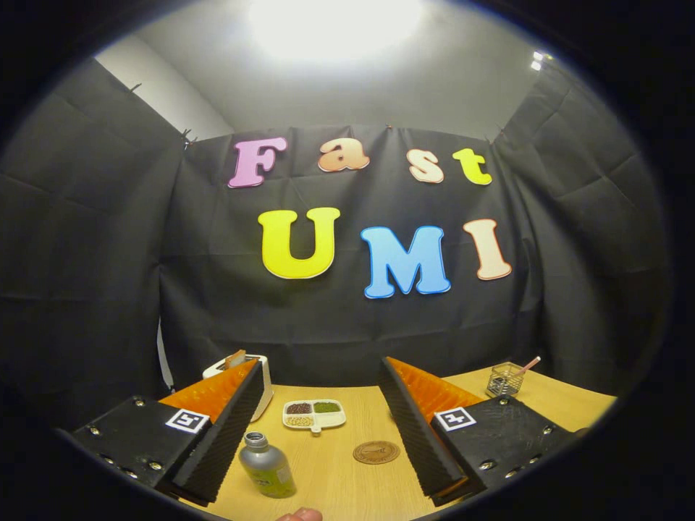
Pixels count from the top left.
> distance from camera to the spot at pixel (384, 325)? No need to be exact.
80 cm.
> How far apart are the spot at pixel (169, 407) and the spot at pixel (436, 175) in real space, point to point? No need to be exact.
116 cm.
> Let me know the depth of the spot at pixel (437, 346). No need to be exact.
79 cm.
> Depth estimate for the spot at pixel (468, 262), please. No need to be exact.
88 cm.
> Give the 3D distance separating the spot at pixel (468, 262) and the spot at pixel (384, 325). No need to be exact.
45 cm.
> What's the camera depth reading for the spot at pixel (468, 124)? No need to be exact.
145 cm.
